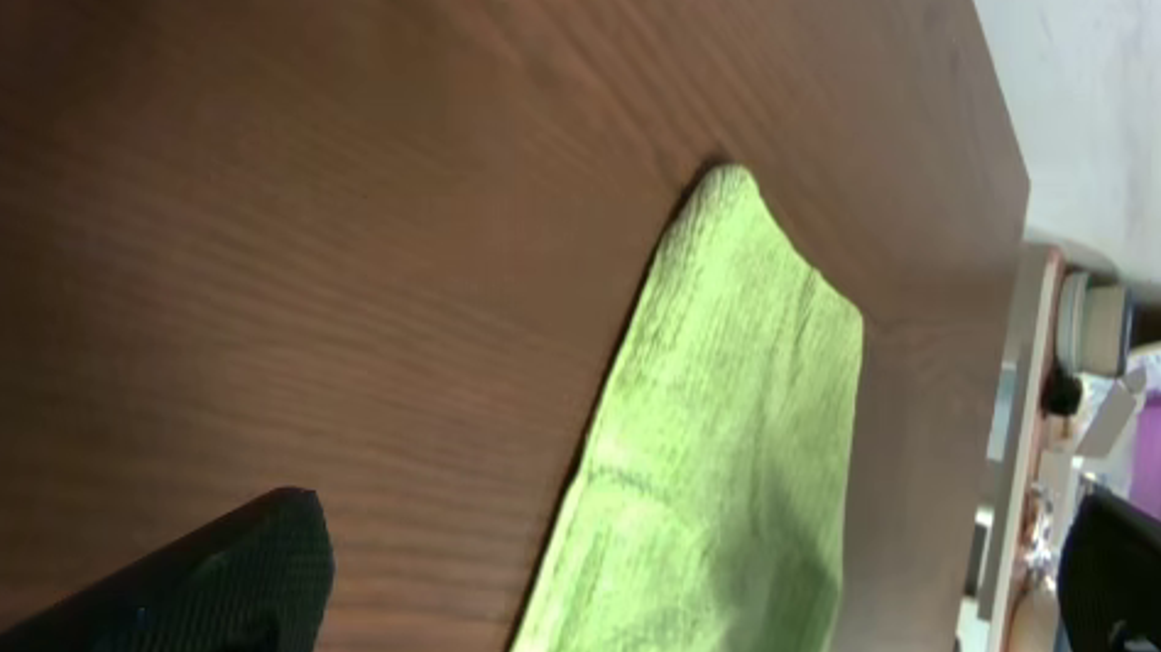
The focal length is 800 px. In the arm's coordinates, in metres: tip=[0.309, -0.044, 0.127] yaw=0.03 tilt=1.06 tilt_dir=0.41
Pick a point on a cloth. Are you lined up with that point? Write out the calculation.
Cloth: pixel (684, 599)
Spot straight below the gripper: (118, 360)
Error right in the picture ≈ 0.229 m
Error up in the picture ≈ -0.169 m
Picture right, in the arm's axes = (cos(yaw), sin(yaw)) = (cos(0.03), sin(0.03)) = (1.000, 0.030)
Picture up, in the arm's axes = (-sin(yaw), cos(yaw)) = (-0.030, 1.000)
Move = error right * picture right + error up * picture up = 0.229 * (1.000, 0.030) + (-0.169) * (-0.030, 1.000) = (0.234, -0.162) m
Goal = tip + move = (0.309, -0.044) + (0.234, -0.162) = (0.543, -0.206) m
Distance to move = sqrt(0.234^2 + (-0.162)^2) = 0.285 m
Lined up (within 0.02 m)? 0.285 >= 0.02, so no
